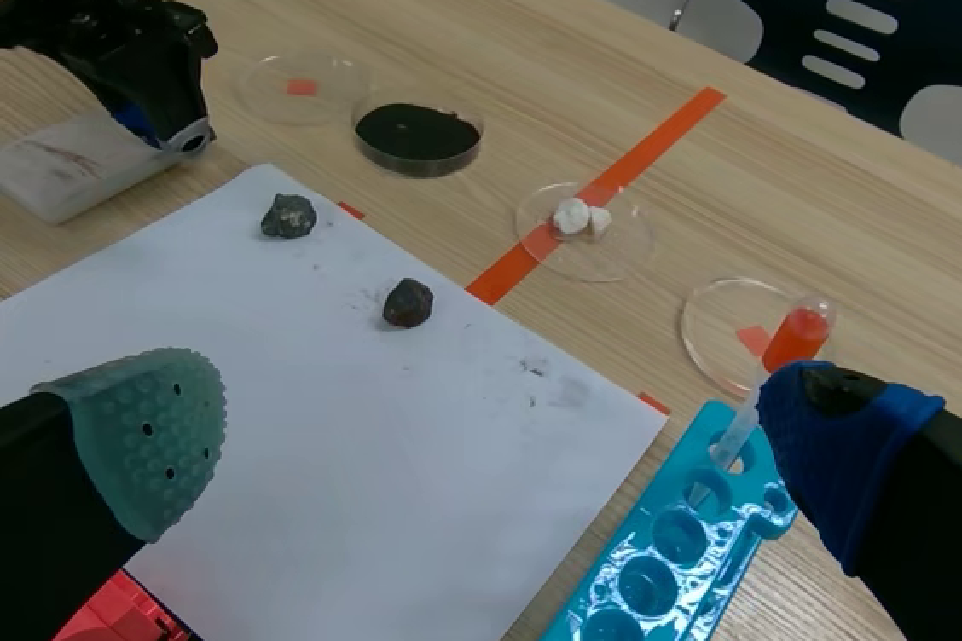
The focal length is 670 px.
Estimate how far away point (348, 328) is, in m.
0.343
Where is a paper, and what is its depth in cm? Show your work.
Location: (411, 476)
Edges: (158, 597), (413, 258)
Apparent span = sqrt((413 - 158)**2 + (597 - 258)**2) = 424 px
Real span ~ 20.7 cm
Depth = focal length * real span / apparent span = 670 * 20.7 / 424 = 32.7 cm
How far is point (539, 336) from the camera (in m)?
0.359
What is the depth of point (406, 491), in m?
0.293
